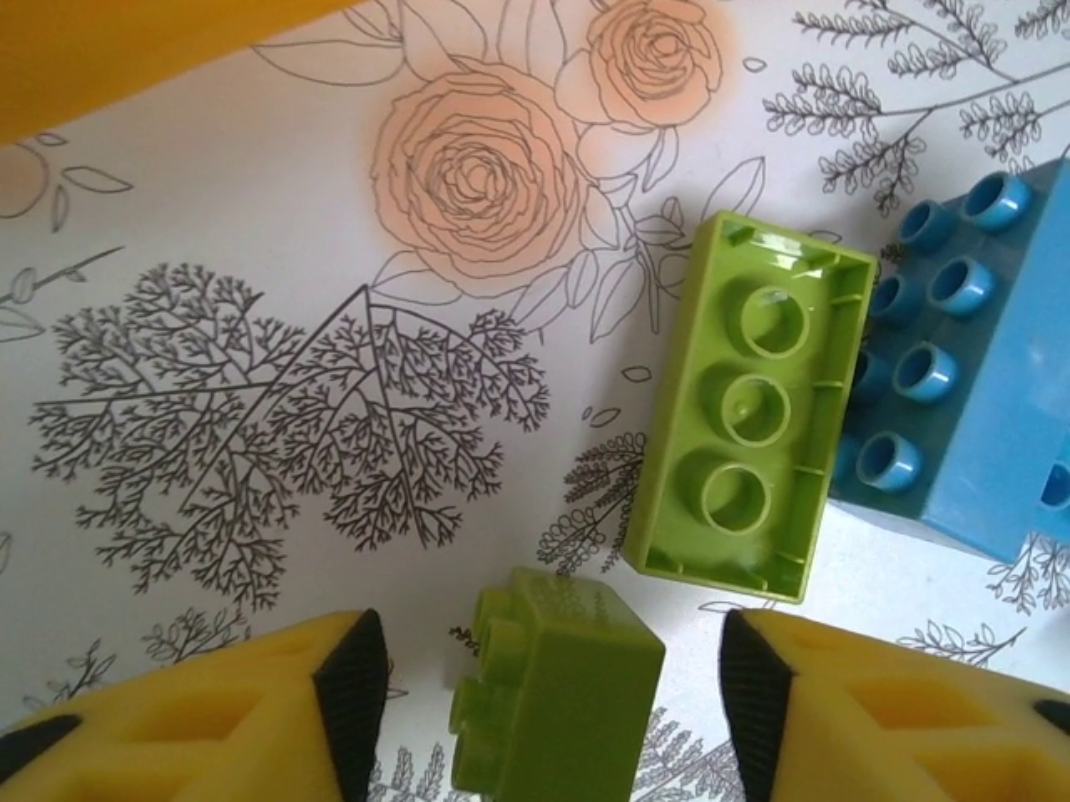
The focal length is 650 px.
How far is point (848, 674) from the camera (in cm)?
7.0
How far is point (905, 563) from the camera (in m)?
0.133
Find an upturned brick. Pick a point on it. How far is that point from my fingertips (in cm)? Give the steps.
Where the fingertips would meet: at (553, 640), depth ≈ 9.4 cm
Upturned brick: at (754, 426), depth ≈ 11.6 cm
Forward = object depth - fingertip depth = 11.6 - 9.4 = 2.2 cm
Right of the fingertips ≈ 3.6 cm
Down from the fingertips ≈ -3.0 cm
Straight-line distance = √(forward² + right² + down²) = √(2.2² + 3.6² + (-3.0)²) = 5.2 cm
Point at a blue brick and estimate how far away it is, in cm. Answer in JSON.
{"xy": [970, 368], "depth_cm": 10.2}
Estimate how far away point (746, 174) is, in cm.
12.7
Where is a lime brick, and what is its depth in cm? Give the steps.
Position in the image: (560, 694)
Edges: (474, 674), (648, 717)
Size in the image = √((648 - 474)² + (717 - 674)²) = 179 px
Physical size ≈ 2.5 cm
Depth = focal length × physical size / size in the image = 650 × 2.5 / 179 = 9.1 cm
